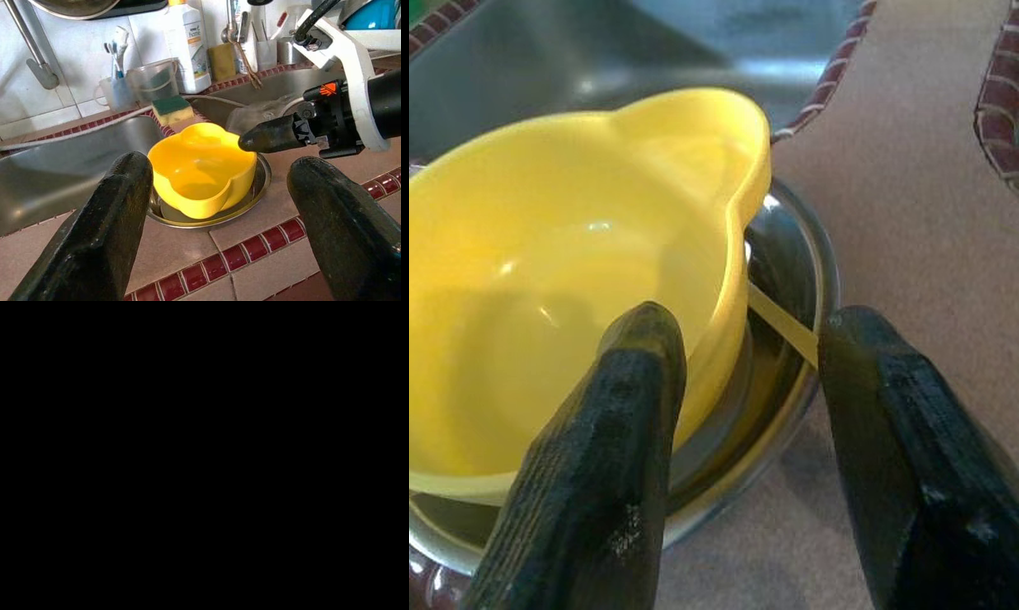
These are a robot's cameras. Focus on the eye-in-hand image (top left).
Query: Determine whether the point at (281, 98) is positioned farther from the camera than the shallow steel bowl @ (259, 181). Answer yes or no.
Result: yes
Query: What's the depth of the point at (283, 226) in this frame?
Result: ~23.1 centimeters
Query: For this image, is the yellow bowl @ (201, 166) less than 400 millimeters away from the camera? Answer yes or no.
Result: yes
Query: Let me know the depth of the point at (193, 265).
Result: ~21.3 centimeters
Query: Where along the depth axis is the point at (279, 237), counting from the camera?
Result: ~22.5 centimeters
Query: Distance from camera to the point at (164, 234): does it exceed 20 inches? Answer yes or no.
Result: no
